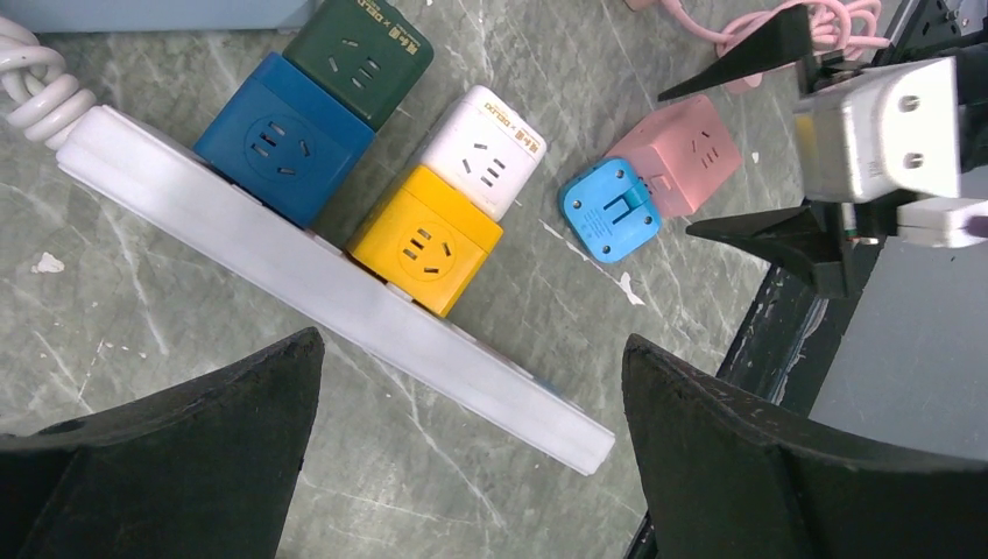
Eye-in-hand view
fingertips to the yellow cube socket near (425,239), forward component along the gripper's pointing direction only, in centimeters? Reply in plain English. Along the tool axis, the yellow cube socket near (425,239) sits beyond the tool tip by 10.0 centimeters.
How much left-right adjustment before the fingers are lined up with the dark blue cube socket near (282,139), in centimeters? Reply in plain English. Measured left/right from the fingertips, the dark blue cube socket near (282,139) sits 9.2 centimeters to the left.
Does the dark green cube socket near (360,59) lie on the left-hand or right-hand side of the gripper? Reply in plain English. Relative to the end effector, the dark green cube socket near (360,59) falls on the left.
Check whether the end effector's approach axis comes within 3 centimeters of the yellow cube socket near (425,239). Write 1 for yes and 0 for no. 0
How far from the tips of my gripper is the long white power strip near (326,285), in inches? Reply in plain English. The distance separating the long white power strip near (326,285) from the fingertips is 4.1 inches.
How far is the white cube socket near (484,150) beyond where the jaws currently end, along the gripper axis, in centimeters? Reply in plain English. The white cube socket near (484,150) lies ahead of the gripper tips, along the gripper axis, by 15.1 centimeters.
